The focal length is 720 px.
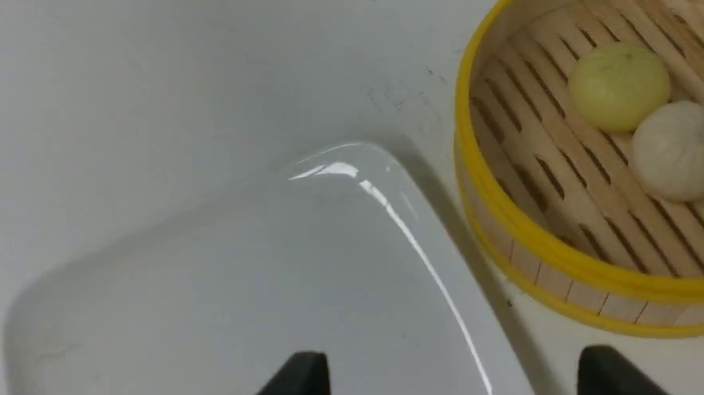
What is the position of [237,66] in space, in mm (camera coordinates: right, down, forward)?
(-81, -93, 525)

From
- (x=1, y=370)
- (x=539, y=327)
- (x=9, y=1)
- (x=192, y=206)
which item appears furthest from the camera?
(x=9, y=1)

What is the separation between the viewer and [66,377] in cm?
40.9

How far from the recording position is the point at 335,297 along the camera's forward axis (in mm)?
411

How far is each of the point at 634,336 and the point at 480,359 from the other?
8.8 centimetres

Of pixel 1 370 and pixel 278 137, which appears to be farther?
pixel 278 137

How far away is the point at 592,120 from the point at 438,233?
0.111 metres

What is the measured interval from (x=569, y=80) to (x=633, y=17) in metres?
0.084

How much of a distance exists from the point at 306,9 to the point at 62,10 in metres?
0.189

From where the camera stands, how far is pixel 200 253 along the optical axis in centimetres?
44.0

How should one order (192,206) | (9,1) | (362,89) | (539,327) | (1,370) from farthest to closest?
(9,1), (362,89), (192,206), (1,370), (539,327)

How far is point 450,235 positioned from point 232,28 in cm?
24.0

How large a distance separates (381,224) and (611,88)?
0.506 ft

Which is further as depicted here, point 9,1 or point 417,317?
point 9,1

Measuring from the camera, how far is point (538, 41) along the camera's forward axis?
0.457m

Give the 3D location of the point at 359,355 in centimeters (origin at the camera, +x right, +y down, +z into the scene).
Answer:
(0.4, 8.7, 39.1)

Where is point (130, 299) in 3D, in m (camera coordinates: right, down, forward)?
(-0.127, 0.059, 0.429)

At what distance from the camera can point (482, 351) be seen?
0.375 metres

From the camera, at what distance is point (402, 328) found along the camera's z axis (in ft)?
1.295

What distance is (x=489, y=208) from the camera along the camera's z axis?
1.213 ft

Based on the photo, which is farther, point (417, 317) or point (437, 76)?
point (437, 76)

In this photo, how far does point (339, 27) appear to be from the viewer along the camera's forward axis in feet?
1.752

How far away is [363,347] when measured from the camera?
39.3 cm
